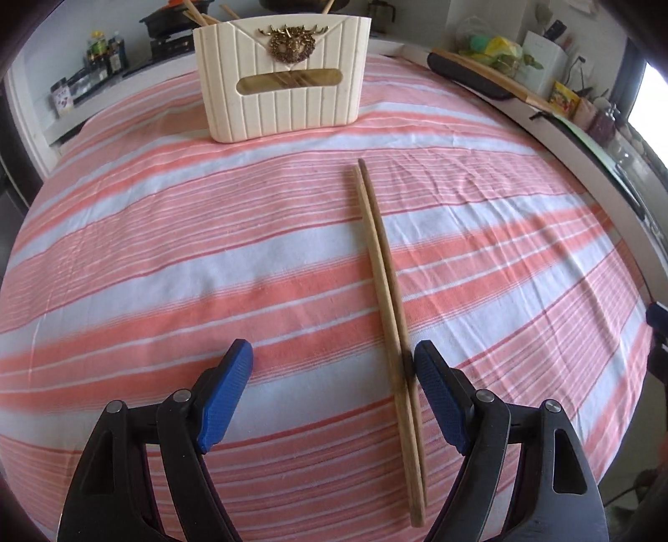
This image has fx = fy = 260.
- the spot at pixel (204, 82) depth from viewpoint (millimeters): 160
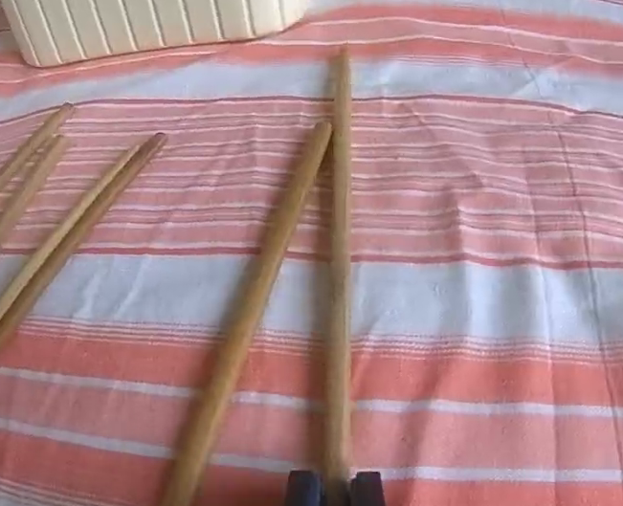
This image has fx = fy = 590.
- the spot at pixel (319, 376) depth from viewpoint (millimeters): 143
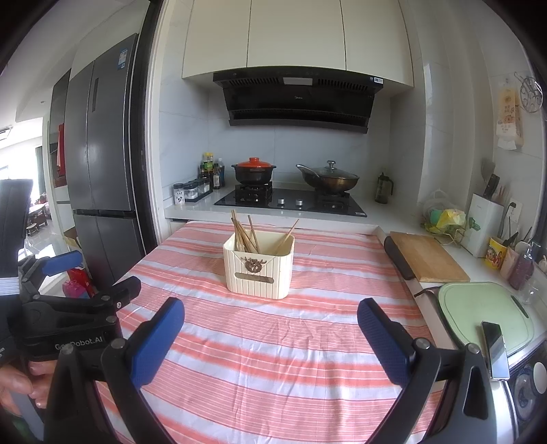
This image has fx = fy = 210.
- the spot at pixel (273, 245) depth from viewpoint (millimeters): 579
